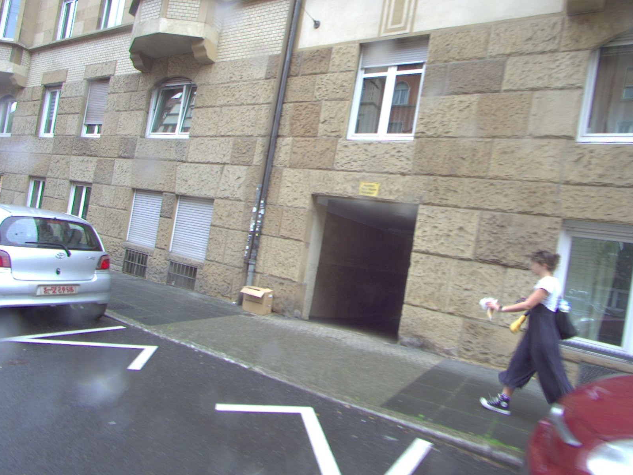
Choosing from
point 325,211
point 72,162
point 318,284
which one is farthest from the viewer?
point 72,162

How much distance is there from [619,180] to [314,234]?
16.5ft

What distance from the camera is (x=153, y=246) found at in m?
10.4

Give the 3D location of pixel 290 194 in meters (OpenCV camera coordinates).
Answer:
(-0.52, -0.82, 7.90)

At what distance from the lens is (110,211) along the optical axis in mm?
11368

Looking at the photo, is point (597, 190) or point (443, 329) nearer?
point (597, 190)

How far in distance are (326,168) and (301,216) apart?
3.34 feet

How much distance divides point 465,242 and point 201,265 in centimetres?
589

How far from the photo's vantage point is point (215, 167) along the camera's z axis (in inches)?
361

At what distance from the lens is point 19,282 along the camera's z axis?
15.9 ft

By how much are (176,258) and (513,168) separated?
7600 millimetres

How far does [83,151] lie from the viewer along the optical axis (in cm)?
1249

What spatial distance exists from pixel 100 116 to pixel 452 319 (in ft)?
39.4

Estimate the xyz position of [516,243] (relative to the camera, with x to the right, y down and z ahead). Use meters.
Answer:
(2.91, 0.08, 5.57)

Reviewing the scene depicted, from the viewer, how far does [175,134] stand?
34.3ft

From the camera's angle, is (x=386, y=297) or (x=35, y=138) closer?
(x=386, y=297)

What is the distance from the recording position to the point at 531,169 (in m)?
5.60

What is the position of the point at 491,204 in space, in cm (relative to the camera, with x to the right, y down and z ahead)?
(266, -48, 582)

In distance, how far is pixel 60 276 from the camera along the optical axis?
5.21 m

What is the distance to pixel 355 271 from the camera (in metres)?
10.9

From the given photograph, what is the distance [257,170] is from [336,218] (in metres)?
2.33

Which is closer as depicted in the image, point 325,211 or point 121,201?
point 325,211

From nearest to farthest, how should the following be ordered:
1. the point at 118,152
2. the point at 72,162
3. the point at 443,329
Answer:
the point at 443,329
the point at 118,152
the point at 72,162
